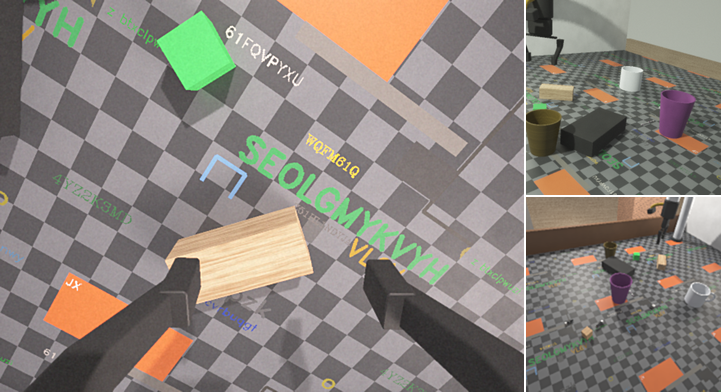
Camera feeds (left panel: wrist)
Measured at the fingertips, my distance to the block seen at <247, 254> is 0.095 m.
